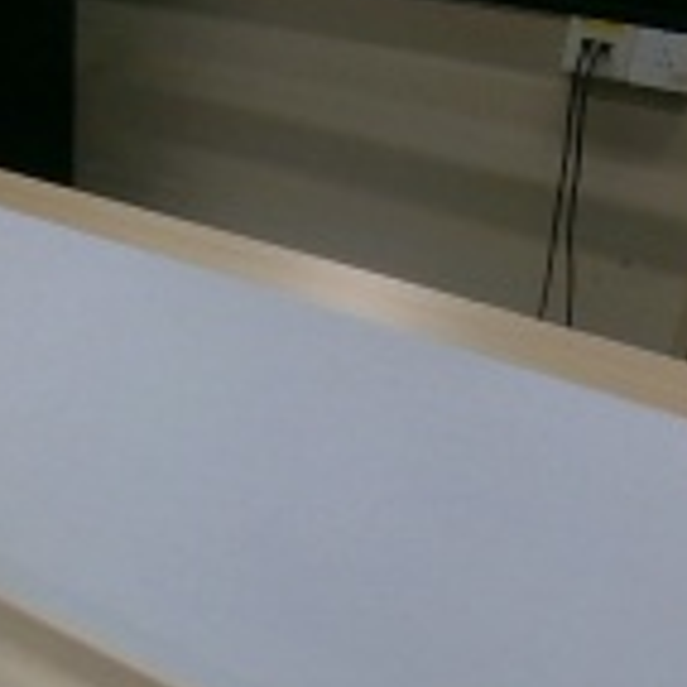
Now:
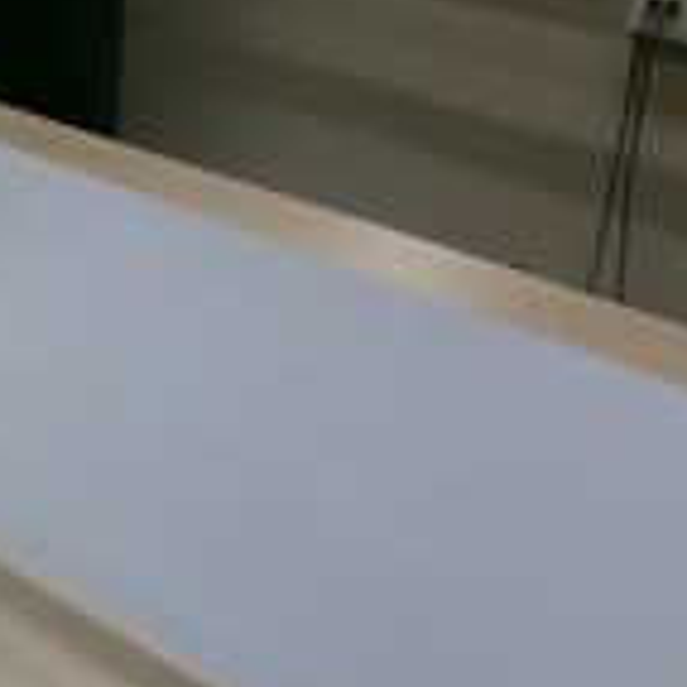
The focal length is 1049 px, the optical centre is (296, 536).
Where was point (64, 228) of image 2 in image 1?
[16, 269]
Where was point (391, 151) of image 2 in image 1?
[342, 193]
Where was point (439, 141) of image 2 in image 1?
[388, 182]
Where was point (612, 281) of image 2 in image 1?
[561, 308]
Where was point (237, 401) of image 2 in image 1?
[185, 423]
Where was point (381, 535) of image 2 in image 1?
[324, 541]
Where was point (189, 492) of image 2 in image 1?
[139, 508]
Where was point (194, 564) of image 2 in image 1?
[145, 574]
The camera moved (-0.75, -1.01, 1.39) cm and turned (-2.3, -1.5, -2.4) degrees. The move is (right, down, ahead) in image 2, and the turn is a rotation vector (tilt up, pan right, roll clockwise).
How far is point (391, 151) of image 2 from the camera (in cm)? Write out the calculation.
Same point in image 1: (342, 193)
Lens distortion: small
With the camera's turn undone = (342, 193) rotated by (2.3, 1.5, 2.4) degrees = (386, 148)
Parallax in x = 386 − 391 = -5 px, too small to triangulate
Depth by eye ≈ 156.7 cm
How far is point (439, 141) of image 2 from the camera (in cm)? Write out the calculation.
Same point in image 1: (388, 182)
Lens distortion: small
With the camera's turn undone = (388, 182) rotated by (2.3, 1.5, 2.4) degrees = (433, 138)
Parallax in x = 433 − 439 = -6 px, too small to triangulate
Depth by eye ≈ 152.0 cm
